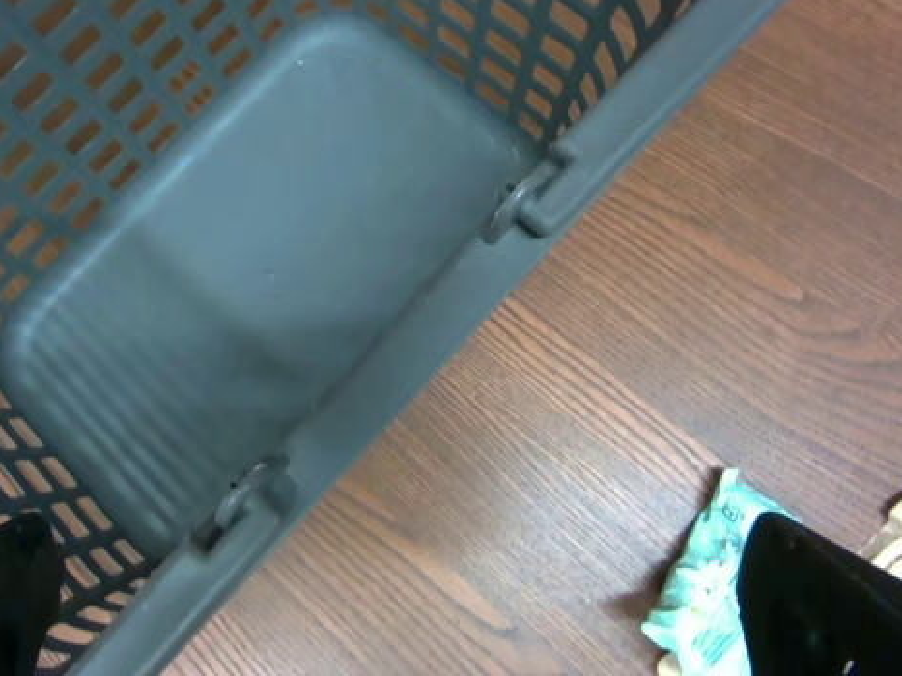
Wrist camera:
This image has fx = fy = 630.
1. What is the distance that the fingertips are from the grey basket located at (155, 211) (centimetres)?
Approximately 40.4 centimetres
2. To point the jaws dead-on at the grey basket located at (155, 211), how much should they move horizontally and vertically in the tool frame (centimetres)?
15.5 centimetres left; 4.8 centimetres down
